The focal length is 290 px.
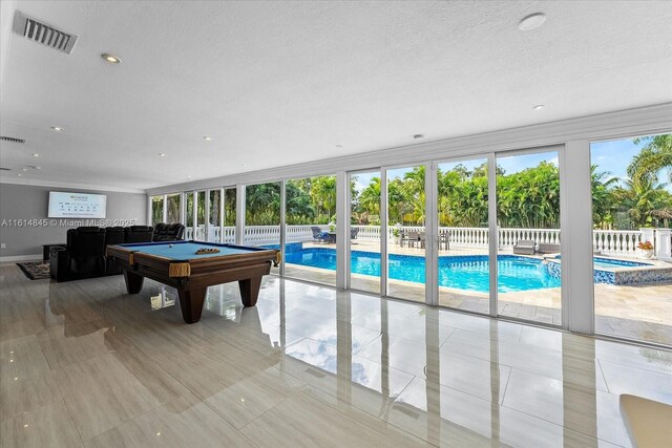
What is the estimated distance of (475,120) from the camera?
11.2 feet

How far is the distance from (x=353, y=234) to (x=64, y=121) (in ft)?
14.5

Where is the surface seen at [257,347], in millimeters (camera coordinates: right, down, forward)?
(-778, 1232, 2854)

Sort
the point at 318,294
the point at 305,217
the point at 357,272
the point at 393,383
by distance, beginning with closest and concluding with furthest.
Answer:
1. the point at 393,383
2. the point at 318,294
3. the point at 357,272
4. the point at 305,217

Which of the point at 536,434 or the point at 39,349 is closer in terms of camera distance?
the point at 536,434

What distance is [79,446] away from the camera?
1.60m

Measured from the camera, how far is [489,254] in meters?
3.89

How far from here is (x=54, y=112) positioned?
3238 millimetres

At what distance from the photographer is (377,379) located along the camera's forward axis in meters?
2.29

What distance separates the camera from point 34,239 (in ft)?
28.9

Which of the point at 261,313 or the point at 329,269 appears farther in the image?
the point at 329,269

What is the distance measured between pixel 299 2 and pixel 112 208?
1154 cm

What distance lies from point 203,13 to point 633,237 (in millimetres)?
4739

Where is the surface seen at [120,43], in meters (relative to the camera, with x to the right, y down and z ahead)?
(-1.49, -1.25, 1.98)

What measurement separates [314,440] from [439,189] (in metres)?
3.66

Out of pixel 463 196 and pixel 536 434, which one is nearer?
pixel 536 434

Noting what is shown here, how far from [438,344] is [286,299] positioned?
8.11 ft

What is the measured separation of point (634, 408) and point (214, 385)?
296 cm

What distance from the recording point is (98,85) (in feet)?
8.53

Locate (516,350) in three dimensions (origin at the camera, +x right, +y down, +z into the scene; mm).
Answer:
(1759, 1241, 2803)

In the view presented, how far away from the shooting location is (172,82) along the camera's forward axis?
2.55m

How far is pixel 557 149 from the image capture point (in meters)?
3.54

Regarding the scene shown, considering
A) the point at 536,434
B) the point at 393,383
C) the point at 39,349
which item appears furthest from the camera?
the point at 39,349
